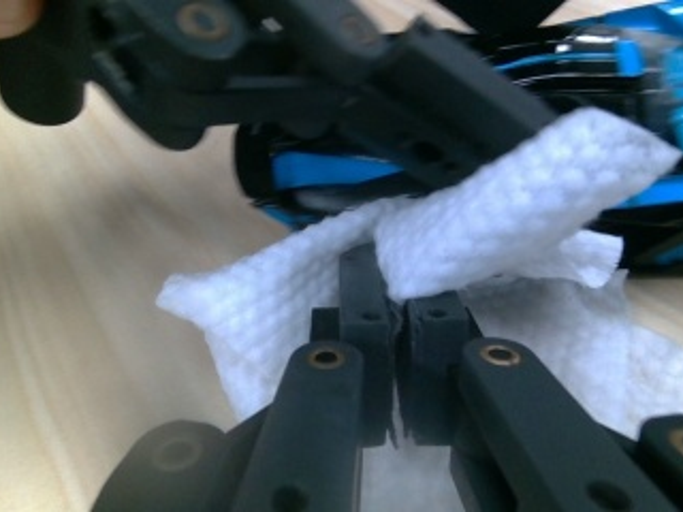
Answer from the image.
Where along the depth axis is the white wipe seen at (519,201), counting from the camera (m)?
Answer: The depth is 0.065 m.
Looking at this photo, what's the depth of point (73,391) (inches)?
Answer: Roughly 5.1 in.
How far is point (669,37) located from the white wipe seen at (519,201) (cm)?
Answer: Close to 7.8 cm.
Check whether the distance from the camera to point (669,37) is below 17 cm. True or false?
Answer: true
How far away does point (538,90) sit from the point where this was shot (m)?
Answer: Roughly 0.095 m.
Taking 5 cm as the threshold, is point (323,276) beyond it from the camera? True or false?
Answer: true
